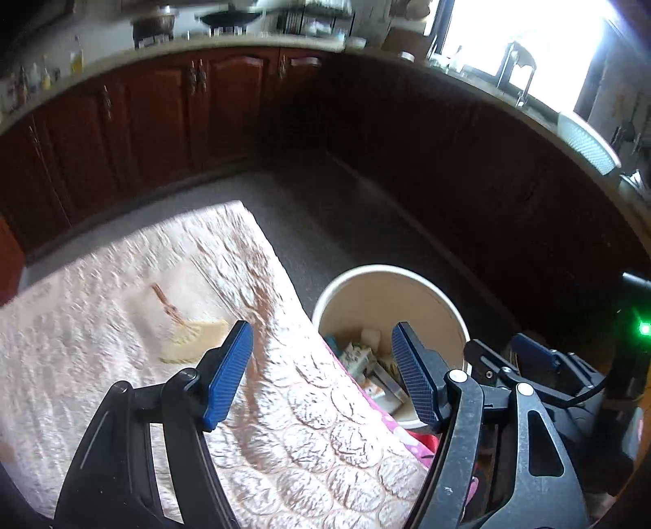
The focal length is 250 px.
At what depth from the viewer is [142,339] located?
7.91 inches

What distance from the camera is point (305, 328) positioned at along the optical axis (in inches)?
9.41

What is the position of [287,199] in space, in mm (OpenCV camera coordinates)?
(-183, -352, 1269)

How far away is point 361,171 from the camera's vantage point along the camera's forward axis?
55.45 inches

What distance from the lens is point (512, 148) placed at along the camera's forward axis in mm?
662

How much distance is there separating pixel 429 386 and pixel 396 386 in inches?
17.24

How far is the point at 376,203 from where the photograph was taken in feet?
4.489

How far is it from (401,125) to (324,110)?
551 millimetres

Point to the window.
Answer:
(529,45)

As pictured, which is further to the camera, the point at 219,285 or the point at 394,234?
the point at 394,234

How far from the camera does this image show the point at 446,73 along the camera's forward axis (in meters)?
0.714

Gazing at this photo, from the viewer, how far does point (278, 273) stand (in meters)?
0.268

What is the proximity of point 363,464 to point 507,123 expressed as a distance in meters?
1.058

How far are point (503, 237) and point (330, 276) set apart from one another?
2.470ft

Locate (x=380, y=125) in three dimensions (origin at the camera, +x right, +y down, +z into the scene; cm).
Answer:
(30.1, -74.1, 114.4)

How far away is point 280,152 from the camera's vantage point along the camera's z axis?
1.414m

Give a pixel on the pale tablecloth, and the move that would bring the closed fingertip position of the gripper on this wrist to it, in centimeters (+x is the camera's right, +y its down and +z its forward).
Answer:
[122,293], offset (-23.4, -0.4, 9.4)

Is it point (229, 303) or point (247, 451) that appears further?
point (229, 303)

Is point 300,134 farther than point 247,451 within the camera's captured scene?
Yes
